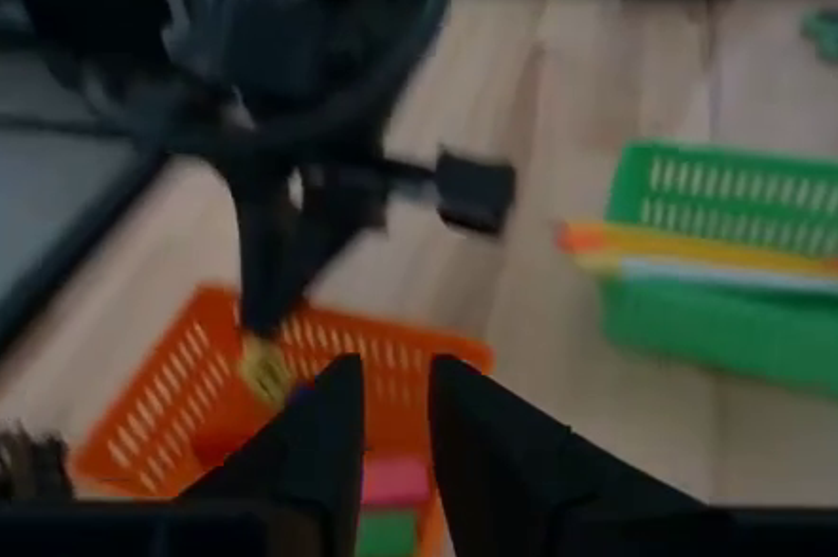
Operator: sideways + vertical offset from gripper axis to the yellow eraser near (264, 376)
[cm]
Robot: 5.3 cm to the left; 9.4 cm down
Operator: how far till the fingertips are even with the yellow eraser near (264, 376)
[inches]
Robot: 6.9 in
